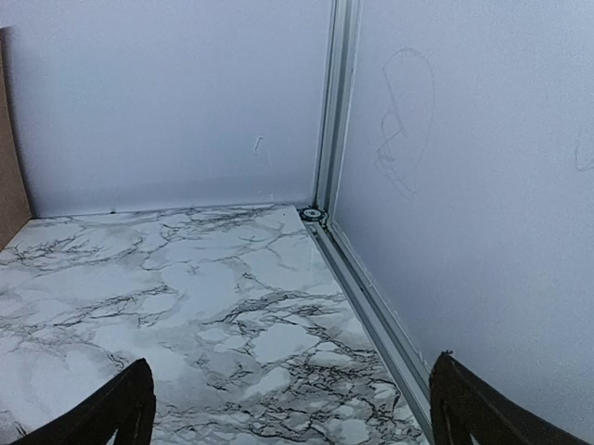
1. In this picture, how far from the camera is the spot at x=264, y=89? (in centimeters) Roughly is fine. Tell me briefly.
Relative to the camera, the spot at x=264, y=89 sits at a depth of 44 centimeters.
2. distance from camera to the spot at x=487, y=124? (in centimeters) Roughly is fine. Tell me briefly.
The distance between the lens and the spot at x=487, y=124 is 21 centimeters.
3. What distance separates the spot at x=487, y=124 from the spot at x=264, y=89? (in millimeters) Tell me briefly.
The 3D distance between the spot at x=487, y=124 and the spot at x=264, y=89 comes to 318 millimeters.
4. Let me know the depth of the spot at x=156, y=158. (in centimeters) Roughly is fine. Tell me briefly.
The z-distance from the camera to the spot at x=156, y=158 is 44 centimeters.
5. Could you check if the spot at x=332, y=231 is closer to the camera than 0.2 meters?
no
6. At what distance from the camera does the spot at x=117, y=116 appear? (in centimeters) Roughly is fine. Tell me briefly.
From the lens, the spot at x=117, y=116 is about 40 centimeters away.
